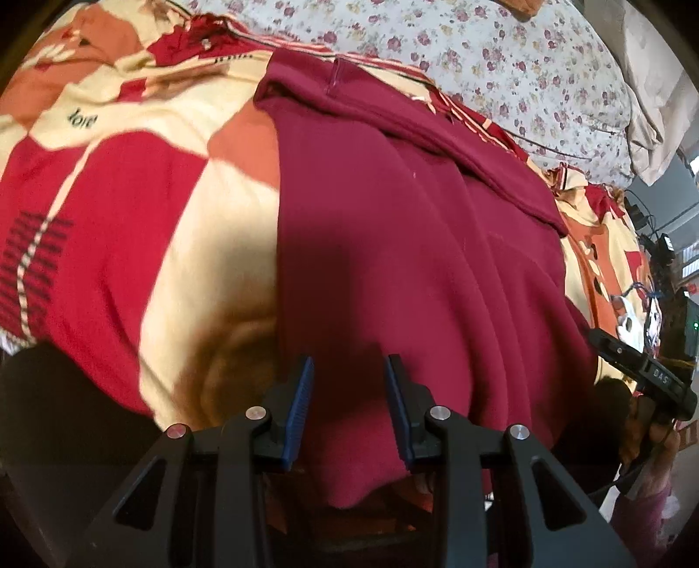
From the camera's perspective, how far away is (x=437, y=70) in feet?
1.132

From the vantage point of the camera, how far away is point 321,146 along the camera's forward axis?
6.65 inches

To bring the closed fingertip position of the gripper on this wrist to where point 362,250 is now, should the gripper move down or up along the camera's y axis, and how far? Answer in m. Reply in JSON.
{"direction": "up", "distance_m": 0.059}

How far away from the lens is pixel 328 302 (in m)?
0.138

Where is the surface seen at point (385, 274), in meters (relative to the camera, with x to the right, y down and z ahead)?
(0.019, -0.010, 0.147)

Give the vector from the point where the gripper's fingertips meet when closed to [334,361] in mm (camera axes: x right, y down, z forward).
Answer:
(-7, -1, -2)

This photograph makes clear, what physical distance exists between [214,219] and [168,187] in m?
0.041

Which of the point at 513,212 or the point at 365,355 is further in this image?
the point at 513,212

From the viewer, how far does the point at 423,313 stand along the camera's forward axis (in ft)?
0.476

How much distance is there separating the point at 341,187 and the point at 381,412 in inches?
5.23

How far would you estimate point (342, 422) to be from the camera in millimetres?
121

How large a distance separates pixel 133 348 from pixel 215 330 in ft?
0.159

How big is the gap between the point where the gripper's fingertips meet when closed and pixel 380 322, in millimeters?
26

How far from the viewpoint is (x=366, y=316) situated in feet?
0.452

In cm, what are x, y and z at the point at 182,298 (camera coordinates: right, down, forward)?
(-8.5, 0.3, 11.8)

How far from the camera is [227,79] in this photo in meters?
0.189

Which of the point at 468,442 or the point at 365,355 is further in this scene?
the point at 365,355

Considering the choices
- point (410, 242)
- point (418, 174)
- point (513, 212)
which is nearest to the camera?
point (410, 242)

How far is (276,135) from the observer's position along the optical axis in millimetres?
173

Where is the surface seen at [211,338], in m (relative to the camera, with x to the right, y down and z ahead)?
(-0.069, 0.023, 0.120)

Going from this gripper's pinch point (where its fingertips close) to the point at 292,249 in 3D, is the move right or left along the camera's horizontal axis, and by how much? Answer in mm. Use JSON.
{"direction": "left", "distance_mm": 31}

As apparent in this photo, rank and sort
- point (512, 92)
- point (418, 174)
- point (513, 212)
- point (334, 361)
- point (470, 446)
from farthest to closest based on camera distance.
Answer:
point (512, 92) > point (513, 212) > point (418, 174) > point (334, 361) > point (470, 446)

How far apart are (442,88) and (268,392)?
54.0cm

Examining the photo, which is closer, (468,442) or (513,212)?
(468,442)

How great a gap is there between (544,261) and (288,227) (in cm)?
25.7

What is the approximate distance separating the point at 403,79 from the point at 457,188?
316mm

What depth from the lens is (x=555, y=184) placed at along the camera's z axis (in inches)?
18.24
